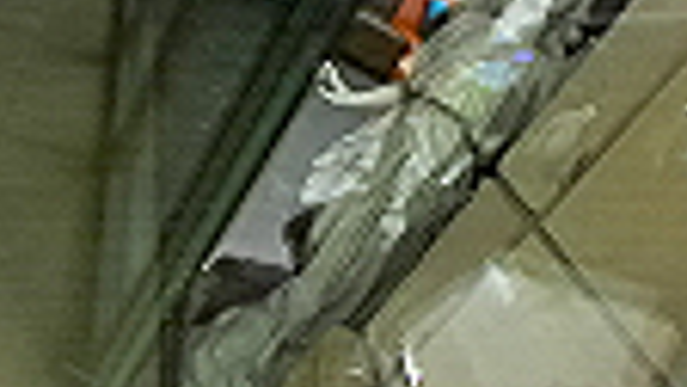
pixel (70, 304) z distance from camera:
125.3 cm
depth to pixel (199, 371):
109.9 cm
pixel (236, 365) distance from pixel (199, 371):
9.3 cm
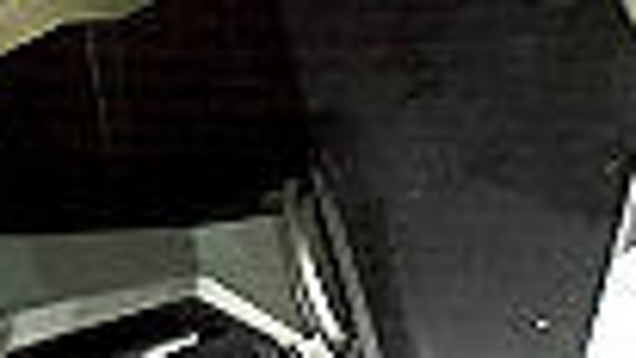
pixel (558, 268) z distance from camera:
36.6 cm
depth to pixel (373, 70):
42.2 cm
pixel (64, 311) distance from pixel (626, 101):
35.6 cm
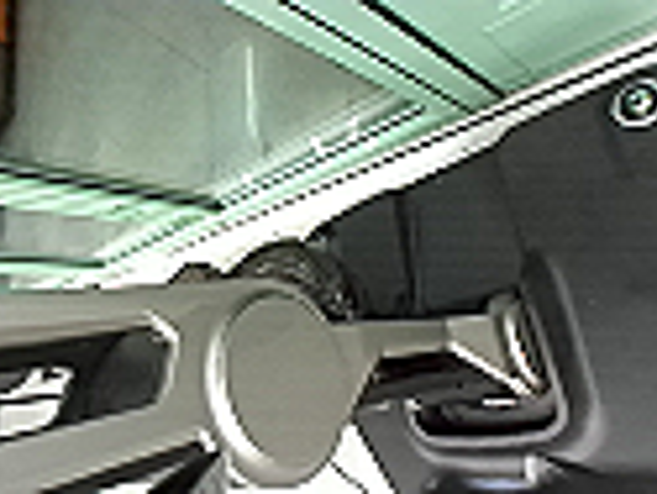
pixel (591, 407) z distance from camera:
55.6 cm
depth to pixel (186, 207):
139.9 cm
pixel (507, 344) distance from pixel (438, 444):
16.1 cm
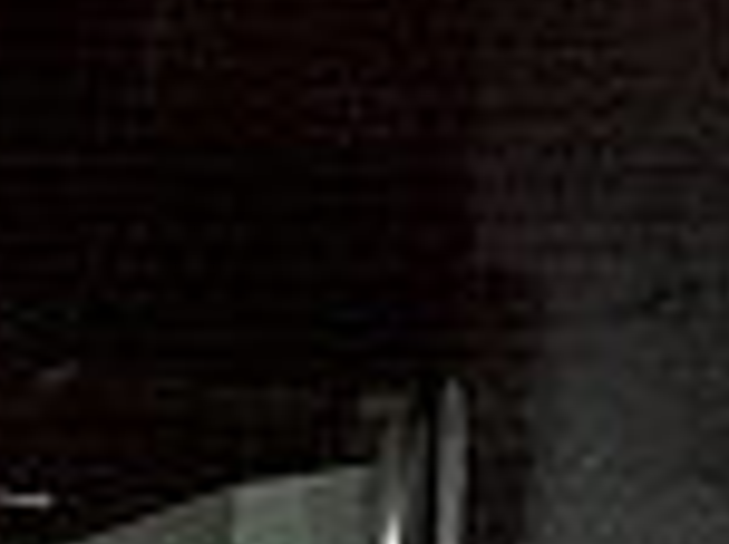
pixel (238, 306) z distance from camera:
44.5 cm
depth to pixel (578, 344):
39.0 cm
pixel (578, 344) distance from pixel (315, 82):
19.1 cm
